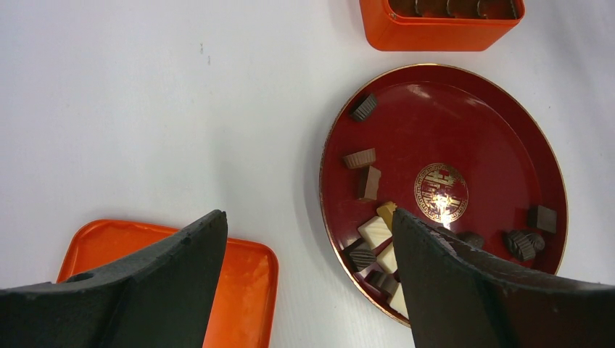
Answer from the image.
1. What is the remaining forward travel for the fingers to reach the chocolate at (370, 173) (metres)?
0.129 m.
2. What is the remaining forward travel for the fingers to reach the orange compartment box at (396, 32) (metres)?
0.272 m.
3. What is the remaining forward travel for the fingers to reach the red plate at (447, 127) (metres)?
0.207 m.
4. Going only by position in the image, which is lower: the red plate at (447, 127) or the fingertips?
The fingertips.
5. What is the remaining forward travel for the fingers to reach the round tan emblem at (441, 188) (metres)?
0.137 m.
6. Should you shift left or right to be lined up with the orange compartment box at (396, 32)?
Right.
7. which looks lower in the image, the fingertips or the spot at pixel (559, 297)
The spot at pixel (559, 297).
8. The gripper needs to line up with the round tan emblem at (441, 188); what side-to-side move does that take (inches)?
Right by 6.0 in.
